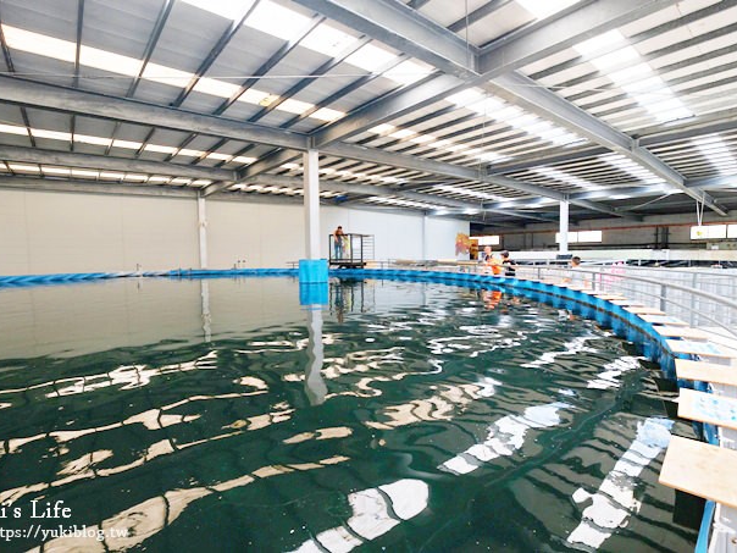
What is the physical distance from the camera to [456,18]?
7047 mm

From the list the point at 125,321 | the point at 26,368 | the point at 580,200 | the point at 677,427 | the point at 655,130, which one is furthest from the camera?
the point at 580,200

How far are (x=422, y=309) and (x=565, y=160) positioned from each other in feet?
35.6

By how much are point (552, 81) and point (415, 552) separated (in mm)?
10368

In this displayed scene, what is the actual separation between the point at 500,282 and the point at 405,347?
1129 centimetres

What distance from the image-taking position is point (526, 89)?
924cm

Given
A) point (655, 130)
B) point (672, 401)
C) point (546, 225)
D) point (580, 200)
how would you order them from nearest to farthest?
point (672, 401) < point (655, 130) < point (580, 200) < point (546, 225)

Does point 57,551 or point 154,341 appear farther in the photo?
point 154,341

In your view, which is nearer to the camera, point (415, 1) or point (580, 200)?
point (415, 1)

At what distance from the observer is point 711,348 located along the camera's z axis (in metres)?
3.89

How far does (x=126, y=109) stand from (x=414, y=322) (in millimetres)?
9467

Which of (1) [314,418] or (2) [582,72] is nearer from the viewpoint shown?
(1) [314,418]

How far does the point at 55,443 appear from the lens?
2.82 meters

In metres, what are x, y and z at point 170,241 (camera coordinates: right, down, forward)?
(-11.58, -2.07, 22.26)

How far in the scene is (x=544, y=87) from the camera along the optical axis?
9.43 meters

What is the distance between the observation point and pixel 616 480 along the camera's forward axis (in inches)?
93.5

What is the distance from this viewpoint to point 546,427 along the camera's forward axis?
10.1 feet

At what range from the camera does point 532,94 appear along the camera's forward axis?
9395 mm

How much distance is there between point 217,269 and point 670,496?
24.4 m

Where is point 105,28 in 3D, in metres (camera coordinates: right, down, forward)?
(-4.93, -4.64, 7.13)

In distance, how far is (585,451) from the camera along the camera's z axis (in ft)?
8.90

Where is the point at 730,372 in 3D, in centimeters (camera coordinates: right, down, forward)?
(287, 76, 310)

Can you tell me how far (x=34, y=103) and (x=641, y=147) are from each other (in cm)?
1820
